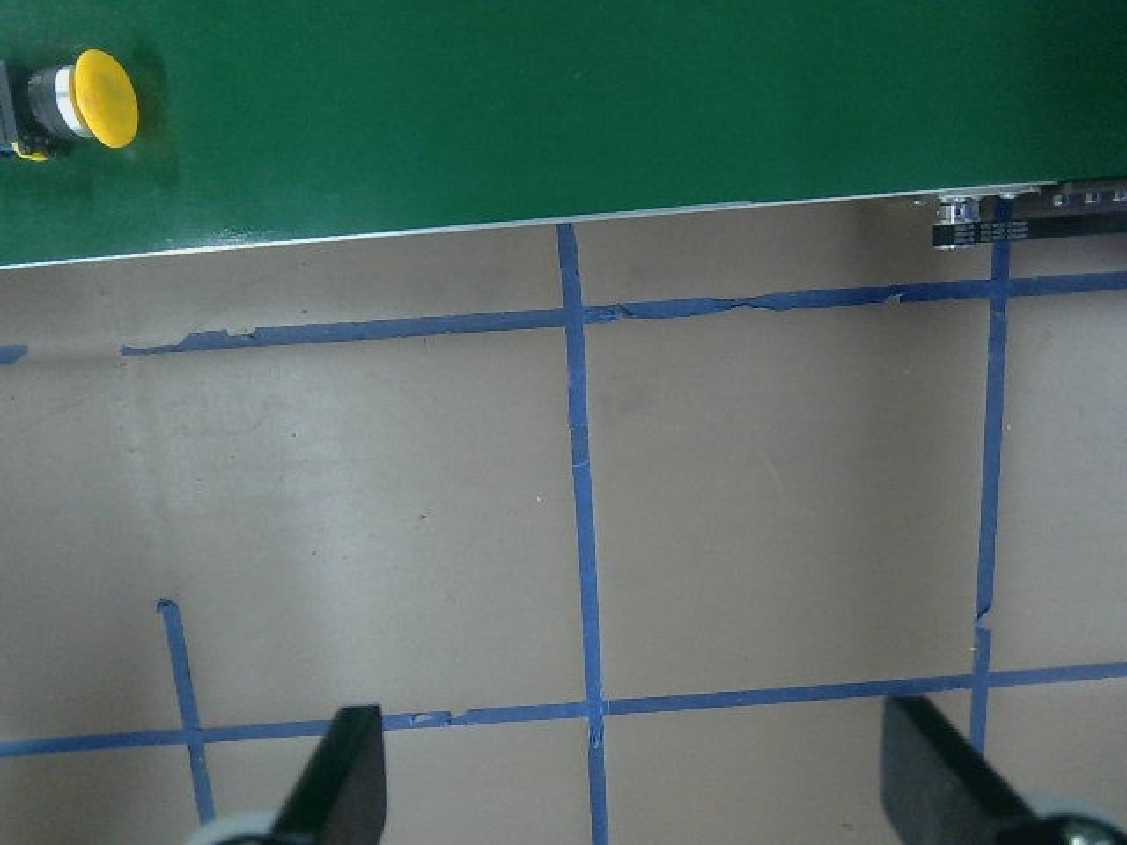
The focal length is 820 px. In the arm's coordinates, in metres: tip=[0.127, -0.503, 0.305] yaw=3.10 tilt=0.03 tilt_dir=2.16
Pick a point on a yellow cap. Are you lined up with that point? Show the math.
Yellow cap: at (103, 88)
Going straight down, the gripper lands at: (578, 449)
Offset right in the picture ≈ -0.200 m
Offset up in the picture ≈ 0.176 m
Picture right, in the arm's axes = (cos(yaw), sin(yaw)) = (cos(3.10), sin(3.10)) = (-0.999, 0.042)
Picture up, in the arm's axes = (-sin(yaw), cos(yaw)) = (-0.042, -0.999)
Move = offset right × picture right + offset up × picture up = -0.200 × (-0.999, 0.042) + 0.176 × (-0.042, -0.999) = (0.192, -0.184) m
New position = tip + move = (0.127, -0.503) + (0.192, -0.184) = (0.319, -0.687) m
Length of the move = √(0.192² + (-0.184)²) = 0.266 m
Lined up (within 0.02 m)? 0.266 ≥ 0.02, so no
